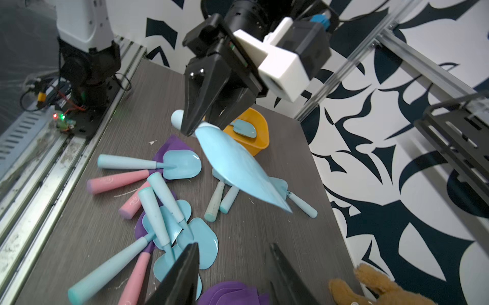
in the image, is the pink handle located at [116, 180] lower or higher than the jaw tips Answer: Higher
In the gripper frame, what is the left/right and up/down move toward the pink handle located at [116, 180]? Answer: 22.4 centimetres left, 9.8 centimetres down
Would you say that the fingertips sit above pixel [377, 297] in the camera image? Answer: Yes
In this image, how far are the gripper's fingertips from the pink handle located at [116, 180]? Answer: Approximately 31.7 centimetres
